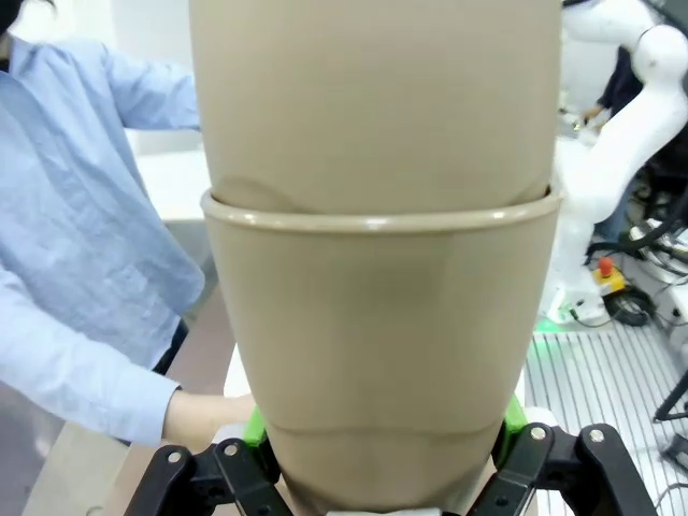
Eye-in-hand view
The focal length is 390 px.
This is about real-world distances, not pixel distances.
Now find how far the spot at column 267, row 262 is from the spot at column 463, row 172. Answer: Straight line: 3.5 cm.
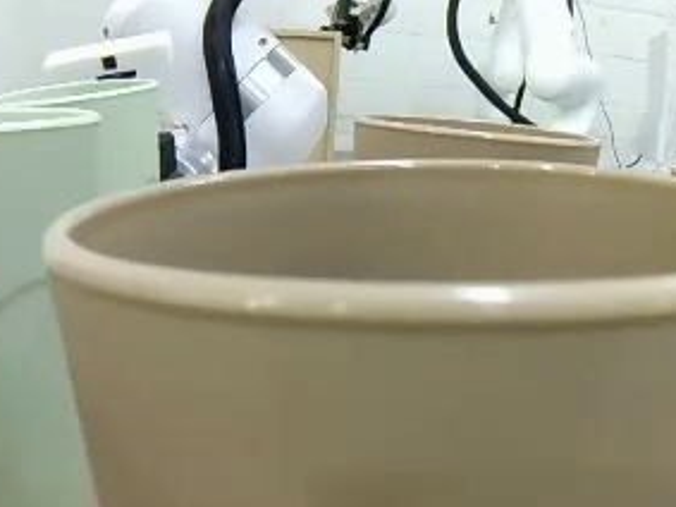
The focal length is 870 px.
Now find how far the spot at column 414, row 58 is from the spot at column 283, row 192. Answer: Straight line: 303.6 cm.
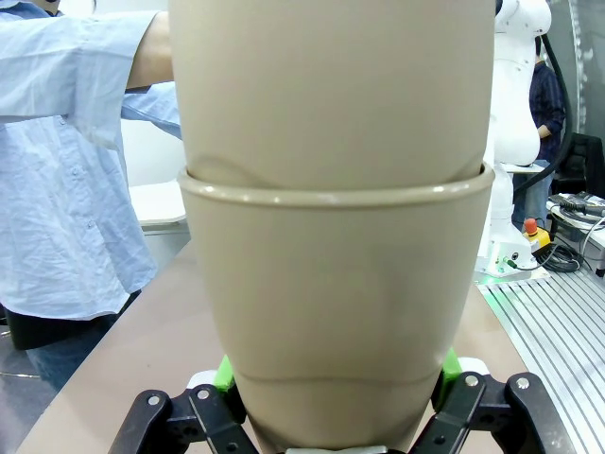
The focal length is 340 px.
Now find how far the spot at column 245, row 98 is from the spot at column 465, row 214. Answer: Straight line: 4.6 cm.
